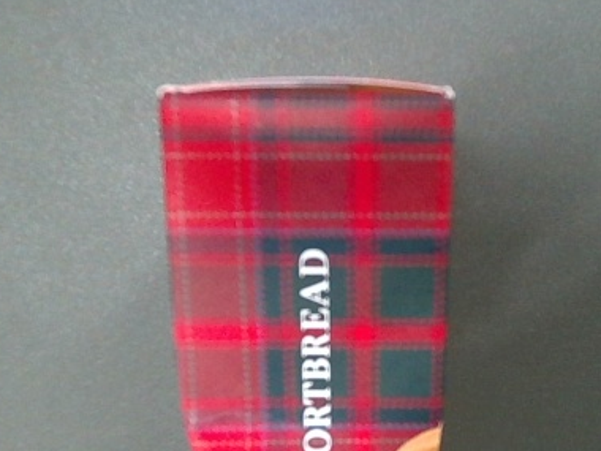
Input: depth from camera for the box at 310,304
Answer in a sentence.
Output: Measured from the camera, the box at 310,304 is 84mm away.
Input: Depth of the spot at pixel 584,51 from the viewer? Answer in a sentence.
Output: The spot at pixel 584,51 sits 177mm from the camera.
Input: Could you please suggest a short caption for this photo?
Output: Red tartan shortbread box on grey surface
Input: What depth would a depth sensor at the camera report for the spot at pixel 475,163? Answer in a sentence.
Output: The spot at pixel 475,163 has a depth from the camera of 183mm.
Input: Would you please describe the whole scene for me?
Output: A red tartan box with dark green and navy checks lies on a plain dark grey surface. White lettering running up its side reads "ORTBREAD", apparently the end of "SHORTBREAD", and the box continues past the bottom of the photo. A small golden-orange shape is partly visible on the box at the bottom edge.
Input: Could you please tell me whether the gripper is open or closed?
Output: I can't tell, because no part of the gripper is visible in this photo.
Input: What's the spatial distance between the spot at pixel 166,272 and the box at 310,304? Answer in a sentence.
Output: The spot at pixel 166,272 and the box at 310,304 sit about 121mm from each other.
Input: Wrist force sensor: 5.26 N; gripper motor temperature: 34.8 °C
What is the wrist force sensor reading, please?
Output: The wrist force sensor reads 5.26 N.
